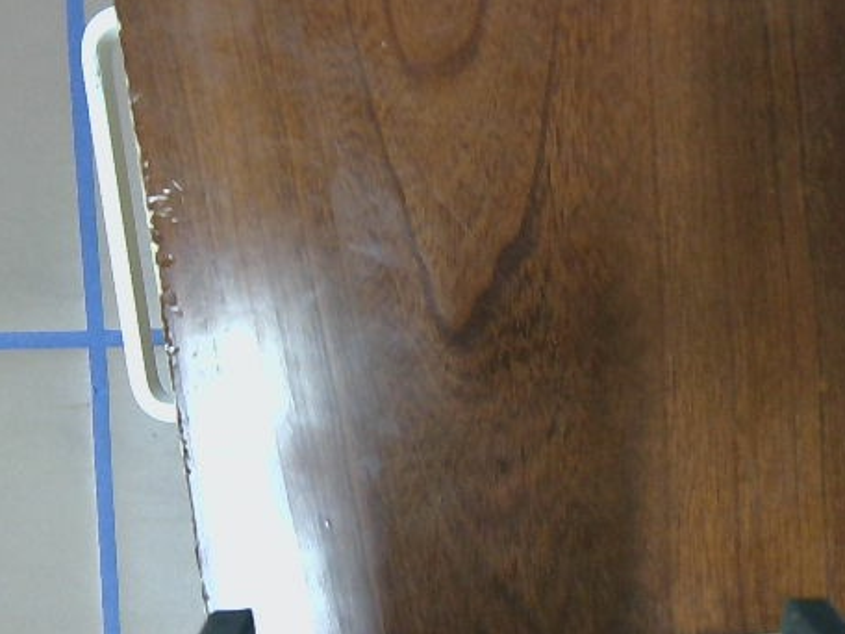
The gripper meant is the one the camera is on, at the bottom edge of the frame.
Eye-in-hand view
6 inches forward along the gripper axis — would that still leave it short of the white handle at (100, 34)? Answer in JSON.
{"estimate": true}

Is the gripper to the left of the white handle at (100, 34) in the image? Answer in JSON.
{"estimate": false}

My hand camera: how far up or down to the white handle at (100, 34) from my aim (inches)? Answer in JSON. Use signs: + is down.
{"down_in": -5.8}

